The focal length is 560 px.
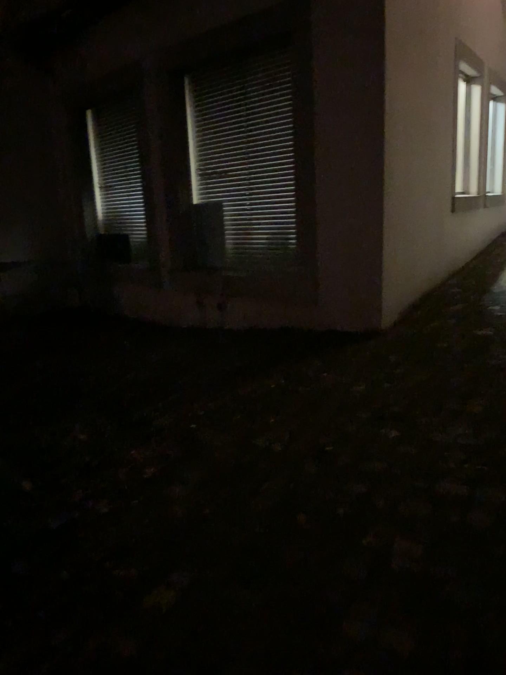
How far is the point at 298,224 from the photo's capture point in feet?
13.6

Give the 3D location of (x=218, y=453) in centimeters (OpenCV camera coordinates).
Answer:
(-15, 56, 251)

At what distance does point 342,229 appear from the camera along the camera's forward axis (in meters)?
3.84

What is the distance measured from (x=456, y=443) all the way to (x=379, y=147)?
6.73 ft

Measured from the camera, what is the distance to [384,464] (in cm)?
223

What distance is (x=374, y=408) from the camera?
2.73 metres

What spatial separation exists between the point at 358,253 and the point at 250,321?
1.14 metres

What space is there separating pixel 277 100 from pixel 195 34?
85cm

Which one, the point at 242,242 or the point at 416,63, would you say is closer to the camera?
the point at 416,63

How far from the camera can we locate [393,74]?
12.1 ft

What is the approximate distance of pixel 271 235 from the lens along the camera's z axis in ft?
15.0

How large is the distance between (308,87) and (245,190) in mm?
1172

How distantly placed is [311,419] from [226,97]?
312 centimetres

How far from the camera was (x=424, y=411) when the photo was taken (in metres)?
2.63

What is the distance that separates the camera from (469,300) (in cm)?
427

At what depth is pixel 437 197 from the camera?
15.4ft

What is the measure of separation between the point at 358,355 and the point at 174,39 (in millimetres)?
3089

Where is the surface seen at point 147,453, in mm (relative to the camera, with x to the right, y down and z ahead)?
(-486, 575, 2600)

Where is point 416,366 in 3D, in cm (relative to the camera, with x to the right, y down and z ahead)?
(93, 21, 314)

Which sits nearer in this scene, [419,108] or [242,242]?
[419,108]
